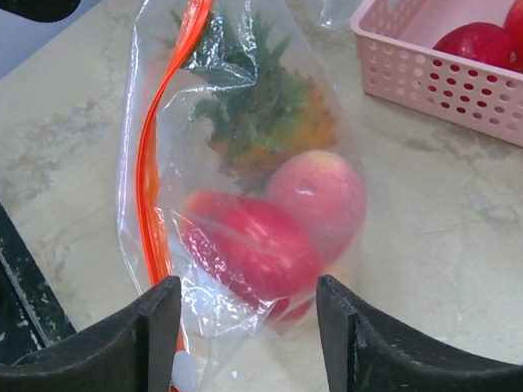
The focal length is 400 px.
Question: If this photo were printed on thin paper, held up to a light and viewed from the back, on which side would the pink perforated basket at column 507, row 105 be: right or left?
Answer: Left.

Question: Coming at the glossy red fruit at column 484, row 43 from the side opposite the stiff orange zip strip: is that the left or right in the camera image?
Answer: Right.

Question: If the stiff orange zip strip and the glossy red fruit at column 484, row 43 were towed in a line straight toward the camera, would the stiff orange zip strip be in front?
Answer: Yes.

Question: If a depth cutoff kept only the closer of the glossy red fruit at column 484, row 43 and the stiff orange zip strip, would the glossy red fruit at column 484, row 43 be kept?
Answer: No.

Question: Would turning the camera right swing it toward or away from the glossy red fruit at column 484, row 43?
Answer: Toward.

